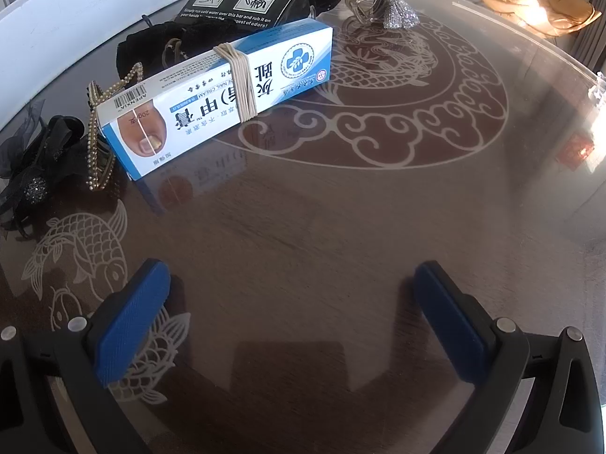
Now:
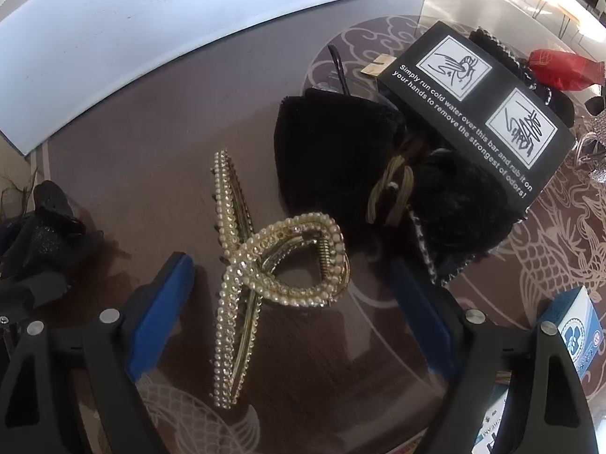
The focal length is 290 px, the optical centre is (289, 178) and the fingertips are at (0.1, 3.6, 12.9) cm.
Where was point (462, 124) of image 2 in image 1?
[219, 16]
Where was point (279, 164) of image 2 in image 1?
[118, 70]
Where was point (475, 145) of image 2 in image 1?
[228, 20]
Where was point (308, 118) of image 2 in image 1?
[129, 46]
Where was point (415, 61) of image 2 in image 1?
[192, 4]
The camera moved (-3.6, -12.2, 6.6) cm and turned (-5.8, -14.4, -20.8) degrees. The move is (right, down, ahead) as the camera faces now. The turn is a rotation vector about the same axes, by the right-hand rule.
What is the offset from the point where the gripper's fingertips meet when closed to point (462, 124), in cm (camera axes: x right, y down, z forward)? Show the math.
Match in image 1: (219, 16)
Lens distortion: too large to triangulate
Estimated depth ≈ 11.6 cm
Right of the camera ≈ 8.1 cm
Down from the camera ≈ -2.5 cm
Offset = (right, down, depth) − fingertips = (8.1, -2.5, 11.6) − (0.1, 3.6, 12.9) = (8.0, -6.1, -1.3) cm
Would closing now pinch that exact spot? no
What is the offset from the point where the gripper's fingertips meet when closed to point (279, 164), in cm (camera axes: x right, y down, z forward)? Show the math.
Match in image 1: (118, 70)
Lens distortion: too large to triangulate
Estimated depth ≈ 12.8 cm
Right of the camera = (x − centre x) × depth / focal length = (279 − 289) × 12.8 / 290 = -0.4 cm
Down from the camera = (y − centre y) × depth / focal length = (164 − 178) × 12.8 / 290 = -0.6 cm
Offset = (right, down, depth) − fingertips = (-0.4, -0.6, 12.8) − (0.1, 3.6, 12.9) = (-0.5, -4.2, -0.1) cm
Would closing now pinch that exact spot? no
